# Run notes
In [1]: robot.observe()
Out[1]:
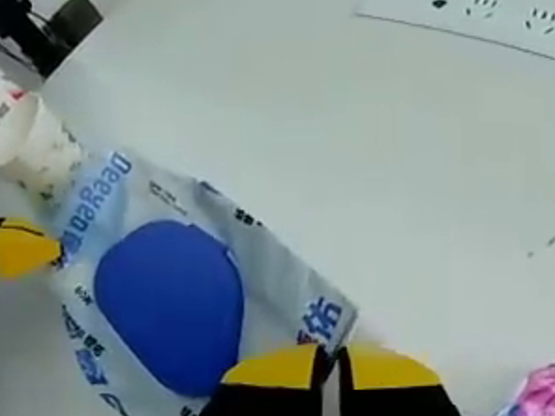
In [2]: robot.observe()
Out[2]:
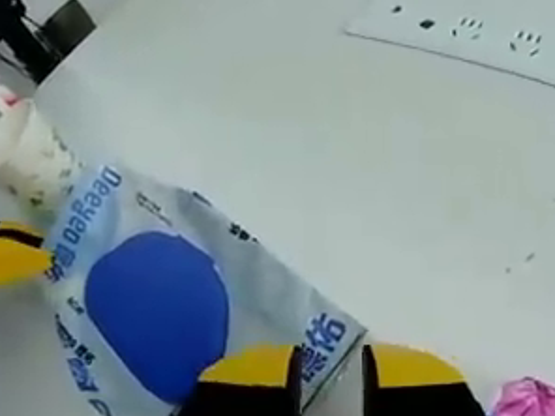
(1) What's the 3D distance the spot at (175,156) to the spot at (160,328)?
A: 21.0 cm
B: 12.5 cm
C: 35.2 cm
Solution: B
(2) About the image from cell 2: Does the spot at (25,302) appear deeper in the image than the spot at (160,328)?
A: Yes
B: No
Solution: A
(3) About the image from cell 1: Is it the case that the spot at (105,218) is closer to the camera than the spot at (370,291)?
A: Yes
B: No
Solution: B
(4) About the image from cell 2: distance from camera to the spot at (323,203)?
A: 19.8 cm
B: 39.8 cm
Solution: A
